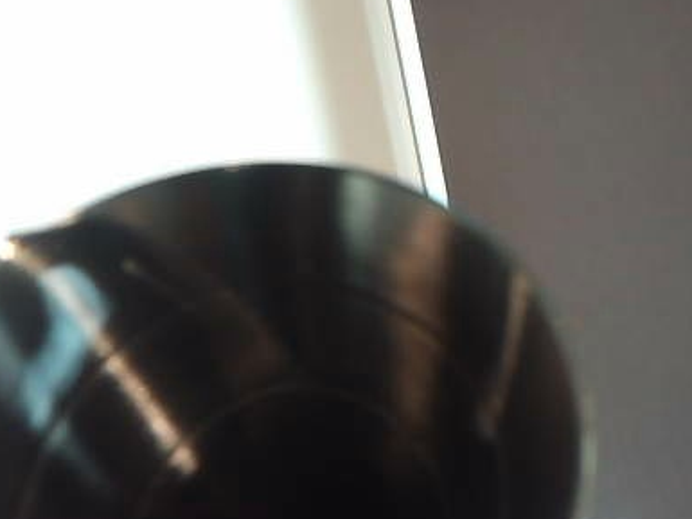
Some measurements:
depth at the spot at 513,211 - 20.4 inches.
distance from camera to the spot at 53,128 - 13.2 inches.
the spot at 599,315 depth value - 19.6 inches.
farthest of the spot at 363,26 and the spot at 88,153 - The spot at 363,26.
